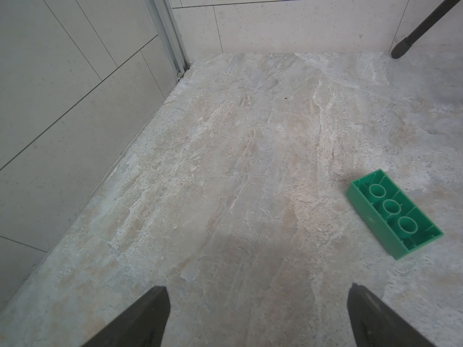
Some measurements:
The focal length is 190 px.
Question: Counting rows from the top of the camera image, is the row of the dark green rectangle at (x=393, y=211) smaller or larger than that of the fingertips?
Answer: Smaller

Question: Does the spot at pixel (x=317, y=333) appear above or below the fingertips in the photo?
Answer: Below

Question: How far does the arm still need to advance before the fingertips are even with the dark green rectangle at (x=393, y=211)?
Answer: 63 mm

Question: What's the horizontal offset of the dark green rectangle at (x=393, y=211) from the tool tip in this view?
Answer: Right by 104 mm

